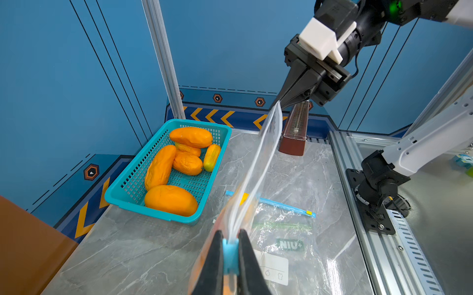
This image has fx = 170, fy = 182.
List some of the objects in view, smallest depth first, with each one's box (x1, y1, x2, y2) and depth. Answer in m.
- orange papaya: [144, 185, 198, 217], 0.454 m
- teal plastic basket: [105, 119, 232, 224], 0.475 m
- orange papaya: [145, 145, 177, 191], 0.510 m
- orange papaya: [172, 151, 203, 176], 0.546 m
- orange papaya: [169, 127, 213, 148], 0.579 m
- orange papaya: [175, 142, 201, 157], 0.611 m

